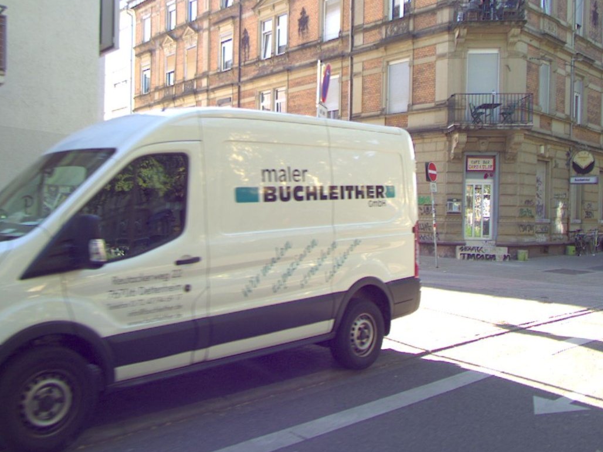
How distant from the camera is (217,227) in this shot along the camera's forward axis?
4.67 metres

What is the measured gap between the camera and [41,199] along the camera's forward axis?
12.7ft

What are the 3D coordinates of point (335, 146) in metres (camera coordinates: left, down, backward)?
(-0.32, -0.74, -5.72)

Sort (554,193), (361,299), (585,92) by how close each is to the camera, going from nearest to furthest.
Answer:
1. (361,299)
2. (554,193)
3. (585,92)

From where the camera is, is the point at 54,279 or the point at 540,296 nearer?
the point at 54,279

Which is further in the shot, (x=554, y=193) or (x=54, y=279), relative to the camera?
(x=554, y=193)

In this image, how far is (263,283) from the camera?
16.4ft

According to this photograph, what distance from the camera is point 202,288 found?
179 inches

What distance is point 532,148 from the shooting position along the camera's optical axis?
2276cm

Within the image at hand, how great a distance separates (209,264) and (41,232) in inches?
52.9

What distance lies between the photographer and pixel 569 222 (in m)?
25.3

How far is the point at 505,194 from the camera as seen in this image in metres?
22.1

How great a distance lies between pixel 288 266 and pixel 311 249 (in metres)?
0.32

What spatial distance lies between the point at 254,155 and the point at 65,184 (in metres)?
1.65

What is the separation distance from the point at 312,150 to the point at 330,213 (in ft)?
1.99

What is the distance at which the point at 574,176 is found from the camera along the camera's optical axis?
2495cm

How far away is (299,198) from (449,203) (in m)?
17.6

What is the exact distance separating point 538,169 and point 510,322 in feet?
51.9

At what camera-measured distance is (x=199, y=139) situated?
458 cm

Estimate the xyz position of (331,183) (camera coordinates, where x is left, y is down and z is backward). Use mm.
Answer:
(-274, -392, -5564)

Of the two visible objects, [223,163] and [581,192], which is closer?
[223,163]

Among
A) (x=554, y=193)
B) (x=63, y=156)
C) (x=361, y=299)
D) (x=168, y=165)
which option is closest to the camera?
(x=63, y=156)

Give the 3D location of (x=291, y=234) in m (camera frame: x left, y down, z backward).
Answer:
(0.10, 0.07, -5.22)
